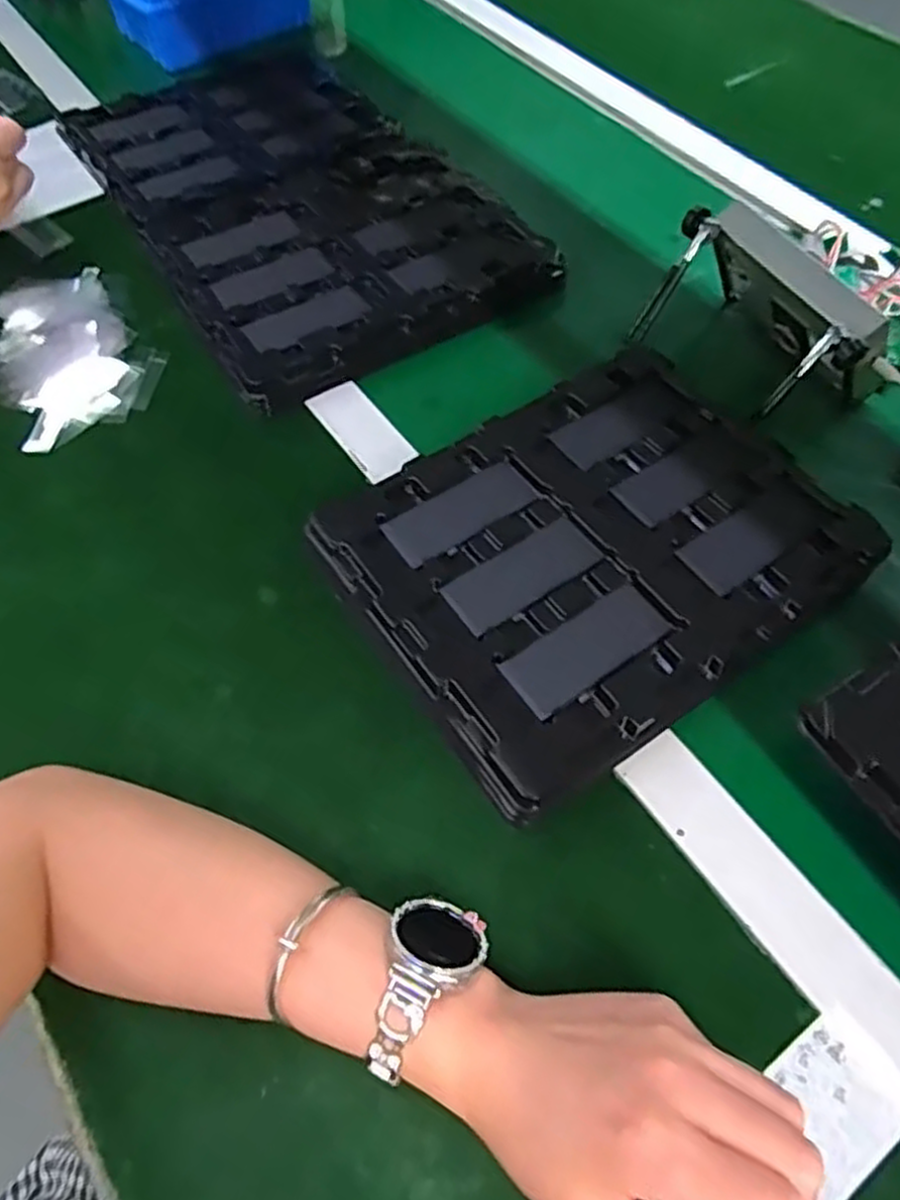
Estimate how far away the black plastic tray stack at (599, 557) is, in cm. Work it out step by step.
Opposite edges: (484, 791), (863, 508)
Physical span: about 28.7 cm
Span in pixels = sqrt((863 - 484)^2 + (791 - 508)^2) = 473 px
Focal length: about 750 px
Distance from the camera = focal length * physical span / span in pixels = 750 * 28.7 / 473 = 45.5 cm
